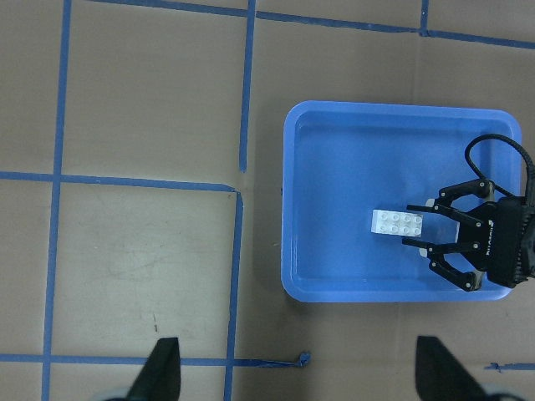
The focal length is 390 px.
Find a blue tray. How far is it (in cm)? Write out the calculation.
Location: (359, 158)
Opposite edges: (395, 300), (403, 105)
Size in the image = √((403 − 395)² + (300 − 105)²) = 195 px
True size ≈ 26.5 cm
Distance = focal length × true size / size in the image = 390 × 26.5 / 195 = 53.0 cm
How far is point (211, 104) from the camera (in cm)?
52.7
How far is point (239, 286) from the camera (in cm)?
53.4
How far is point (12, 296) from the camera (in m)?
0.51
